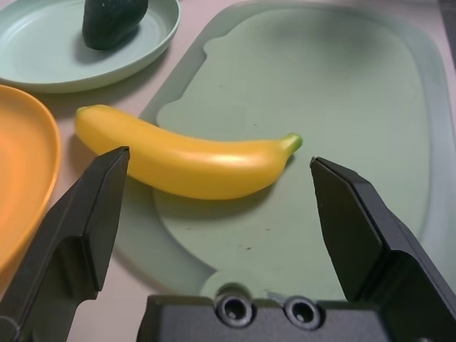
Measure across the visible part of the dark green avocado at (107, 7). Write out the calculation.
Actual size ≈ 5.7 cm
Endpoints: (84, 5), (145, 11)
Size in pixels = sqrt((145 - 84)^2 + (11 - 5)^2) = 61 px
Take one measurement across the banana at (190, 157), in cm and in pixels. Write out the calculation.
Actual size ≈ 12.7 cm
Endpoints: (84, 142), (281, 171)
Size in pixels = sqrt((281 - 84)^2 + (171 - 142)^2) = 199 px
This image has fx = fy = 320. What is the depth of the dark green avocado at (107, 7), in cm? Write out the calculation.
Depth = focal length * actual size / size in pixels = 320 * 5.7 / 61 = 29.9 cm
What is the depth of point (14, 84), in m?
0.261
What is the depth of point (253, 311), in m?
0.060
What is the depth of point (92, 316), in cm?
16.3
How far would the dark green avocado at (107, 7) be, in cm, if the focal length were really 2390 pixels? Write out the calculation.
Depth = focal length * actual size / size in pixels = 2390 * 5.7 / 61 = 223.3 cm
